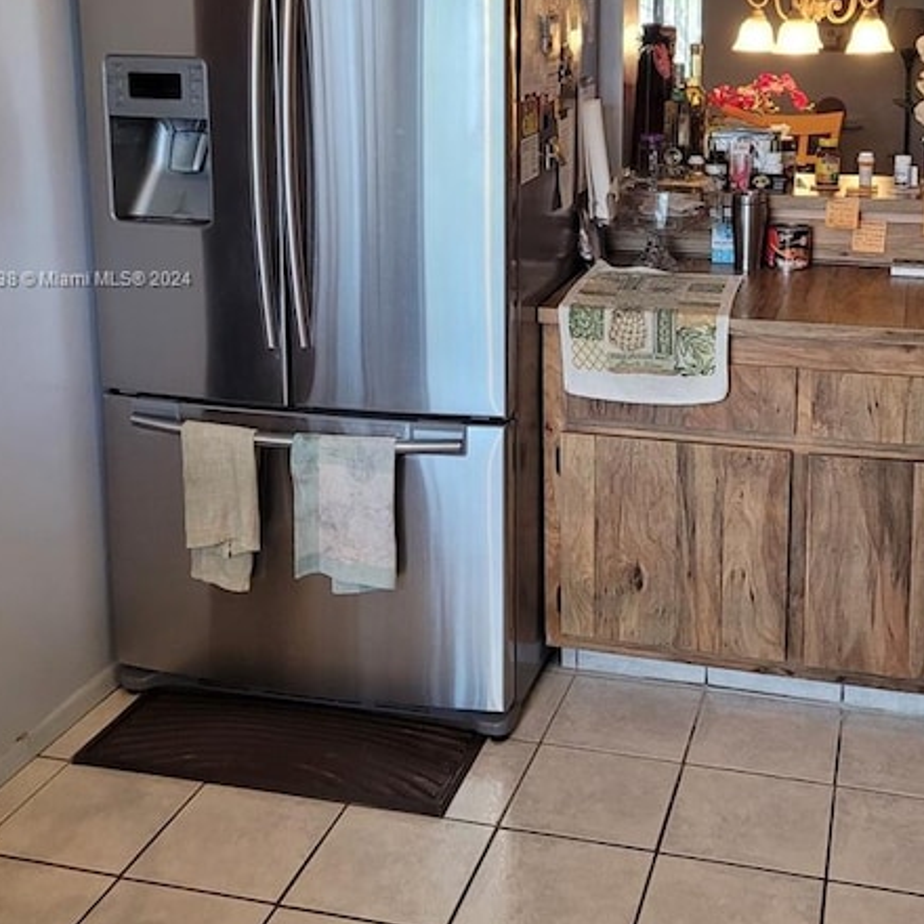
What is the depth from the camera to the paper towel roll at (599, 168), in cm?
310.7
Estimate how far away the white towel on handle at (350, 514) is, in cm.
261.1
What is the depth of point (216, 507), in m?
2.67
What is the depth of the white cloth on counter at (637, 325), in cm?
264.3
